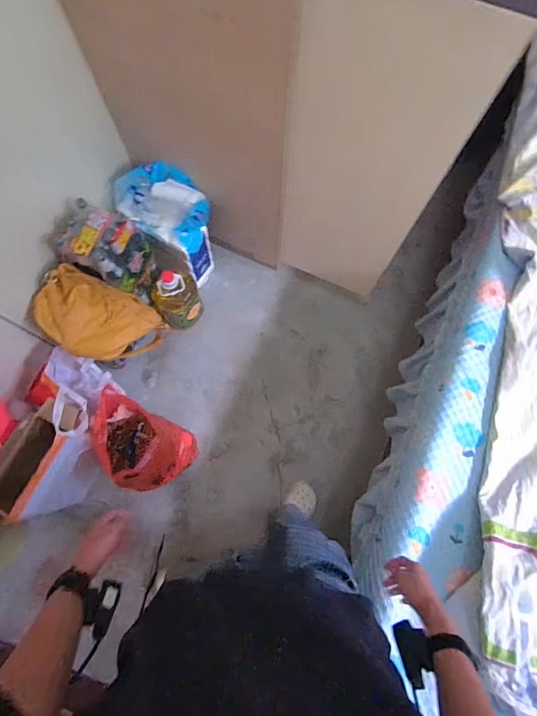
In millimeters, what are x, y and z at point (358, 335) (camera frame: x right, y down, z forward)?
(367, -90, 1532)

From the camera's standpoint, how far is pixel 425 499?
2.931 feet

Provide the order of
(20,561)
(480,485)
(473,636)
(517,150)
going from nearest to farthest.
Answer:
(473,636) → (480,485) → (517,150) → (20,561)

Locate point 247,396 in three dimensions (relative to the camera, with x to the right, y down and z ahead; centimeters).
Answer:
(-7.8, 14.8, 143.7)

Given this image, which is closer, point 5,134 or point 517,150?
point 5,134

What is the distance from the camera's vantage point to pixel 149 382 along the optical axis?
144.2cm

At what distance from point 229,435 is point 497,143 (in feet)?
4.673

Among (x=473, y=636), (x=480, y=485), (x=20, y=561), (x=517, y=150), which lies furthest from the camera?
(x=20, y=561)

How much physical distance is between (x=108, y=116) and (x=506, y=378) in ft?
4.335

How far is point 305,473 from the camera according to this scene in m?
1.403

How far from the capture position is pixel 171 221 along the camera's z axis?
1265 millimetres

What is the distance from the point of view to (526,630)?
2.374ft

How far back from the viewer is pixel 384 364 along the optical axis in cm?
151.1

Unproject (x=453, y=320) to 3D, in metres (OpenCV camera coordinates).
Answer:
(0.535, -0.109, 1.092)

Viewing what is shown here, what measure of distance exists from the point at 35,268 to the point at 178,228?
17.74 inches

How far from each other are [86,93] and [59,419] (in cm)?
89.2

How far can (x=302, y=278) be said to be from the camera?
154.4 cm

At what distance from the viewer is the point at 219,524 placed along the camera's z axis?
1.341 meters

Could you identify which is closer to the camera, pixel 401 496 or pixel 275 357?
pixel 401 496

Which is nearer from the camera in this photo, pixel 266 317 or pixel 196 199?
pixel 196 199

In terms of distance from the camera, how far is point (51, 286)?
111.7 centimetres

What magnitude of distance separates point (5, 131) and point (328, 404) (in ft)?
4.144

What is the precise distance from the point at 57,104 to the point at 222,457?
1.178 m
